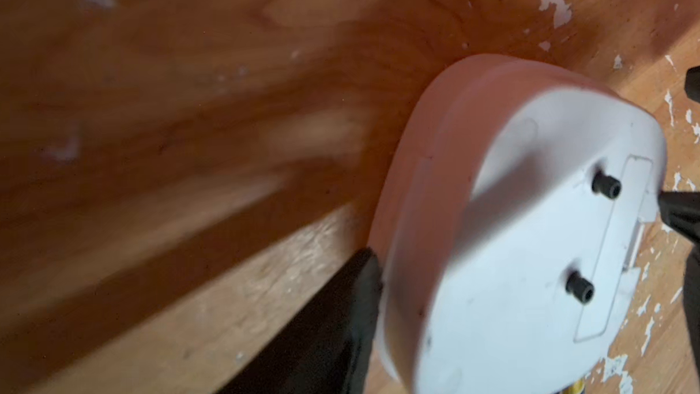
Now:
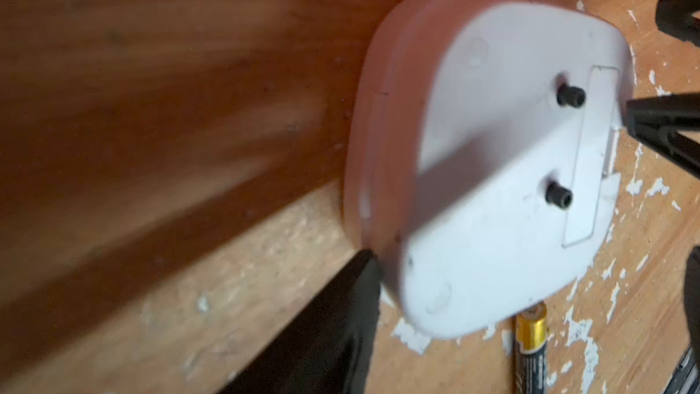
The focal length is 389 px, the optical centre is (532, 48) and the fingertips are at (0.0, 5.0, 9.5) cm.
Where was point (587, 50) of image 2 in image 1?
[626, 139]
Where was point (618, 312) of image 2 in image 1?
[653, 344]
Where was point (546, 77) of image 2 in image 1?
[584, 162]
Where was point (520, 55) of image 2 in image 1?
[561, 139]
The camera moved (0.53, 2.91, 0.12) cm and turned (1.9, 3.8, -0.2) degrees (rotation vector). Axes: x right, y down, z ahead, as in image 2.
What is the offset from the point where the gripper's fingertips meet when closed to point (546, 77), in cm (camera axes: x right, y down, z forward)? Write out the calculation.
In image 1: (584, 162)
Lens distortion: small
Without the rotation = (584, 162) rotated by (-1.9, -3.8, 0.2) degrees = (558, 175)
Parallax in y = 175 - 77 = 98 px
Pixels from centre = 175 - 48 = 127 px
Depth = (focal length · move down - pixels from centre · move ahead) / parallax = (389 · 2.91 - 127 · 0.12) / 98 = (1131.99 - 15.24) / 98 = 1116.75 / 98 = 11.4 cm
Right of the camera = (x - centre x) · depth / focal length = (546 - 532) · 11.4 / 389 = 0.4 cm
Down from the camera = (y - centre y) · depth / focal length = (77 - 48) · 11.4 / 389 = 0.8 cm
Offset = (right, down, depth) - fingertips = (0.4, 0.8, 11.4) - (0.0, 5.0, 9.5) = (0.4, -4.2, 1.9) cm
If I closed now, would that point be between the fingertips? no
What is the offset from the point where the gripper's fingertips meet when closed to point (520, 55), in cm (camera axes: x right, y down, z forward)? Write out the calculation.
In image 1: (561, 139)
Lens distortion: small
Without the rotation = (561, 139) rotated by (-1.9, -3.8, 0.2) degrees = (535, 153)
Parallax in y = 153 - 55 = 98 px
Pixels from centre = 153 - 48 = 105 px
Depth = (focal length · move down - pixels from centre · move ahead) / parallax = (389 · 2.91 - 105 · 0.12) / 98 = (1131.99 - 12.6) / 98 = 1119.39 / 98 = 11.4 cm
Right of the camera = (x - centre x) · depth / focal length = (520 - 532) · 11.4 / 389 = -0.4 cm
Down from the camera = (y - centre y) · depth / focal length = (55 - 48) · 11.4 / 389 = 0.2 cm
Offset = (right, down, depth) - fingertips = (-0.4, 0.2, 11.4) - (0.0, 5.0, 9.5) = (-0.4, -4.8, 1.9) cm
If I closed now, would that point be between the fingertips? no
